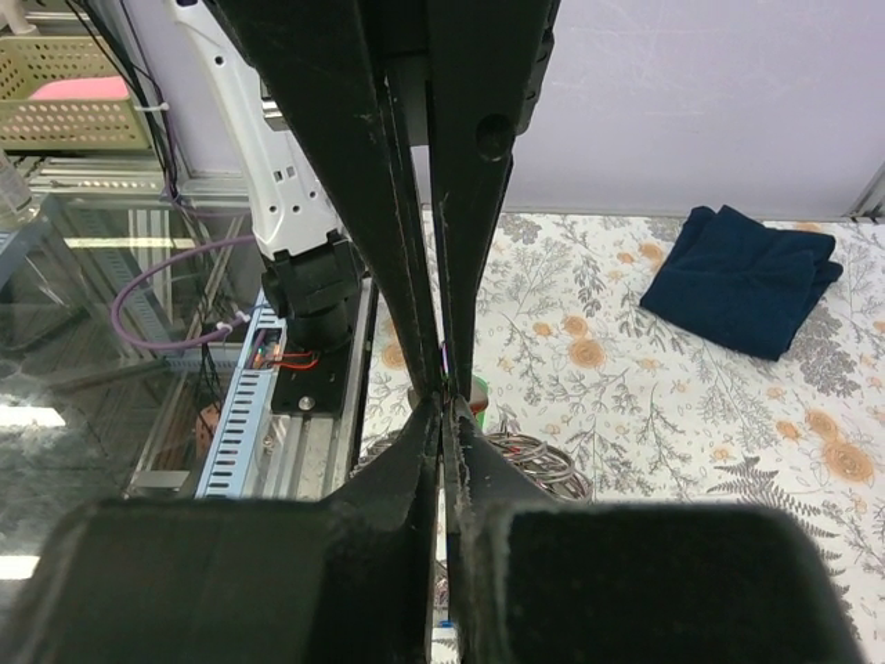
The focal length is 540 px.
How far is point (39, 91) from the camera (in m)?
0.89
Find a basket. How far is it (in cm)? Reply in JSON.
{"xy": [32, 61], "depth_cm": 93.7}
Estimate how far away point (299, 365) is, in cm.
55.8
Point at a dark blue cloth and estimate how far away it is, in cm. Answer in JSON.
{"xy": [739, 282], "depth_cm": 61.8}
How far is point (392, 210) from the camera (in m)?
0.12
